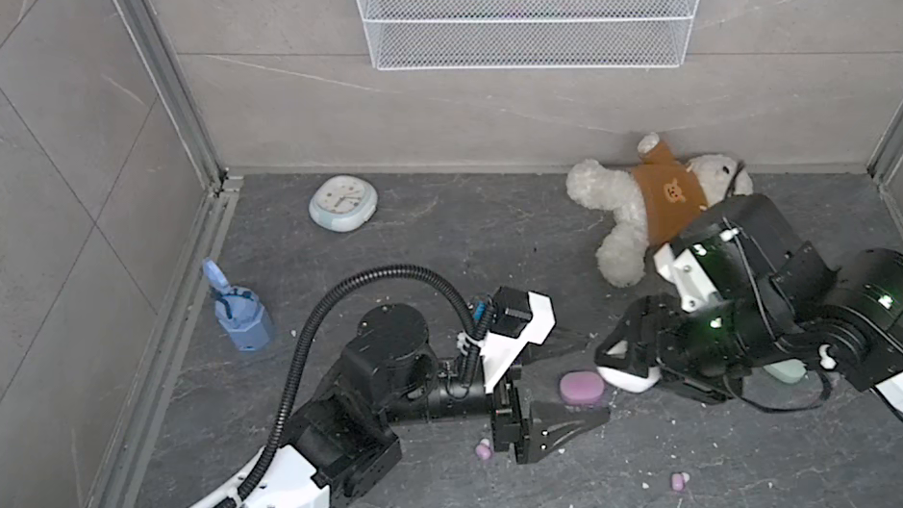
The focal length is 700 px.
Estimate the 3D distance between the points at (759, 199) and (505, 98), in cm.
71.1
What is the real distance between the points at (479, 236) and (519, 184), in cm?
13.3
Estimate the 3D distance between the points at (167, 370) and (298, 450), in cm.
56.7
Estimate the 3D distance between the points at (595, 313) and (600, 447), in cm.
20.7
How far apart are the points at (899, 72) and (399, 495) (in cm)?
98.2
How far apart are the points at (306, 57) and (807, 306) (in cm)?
87.7
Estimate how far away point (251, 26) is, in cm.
104.6
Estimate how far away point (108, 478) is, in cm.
93.7
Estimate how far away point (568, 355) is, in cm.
67.6
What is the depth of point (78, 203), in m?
0.900
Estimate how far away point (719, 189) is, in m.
1.093
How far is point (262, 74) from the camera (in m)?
1.107
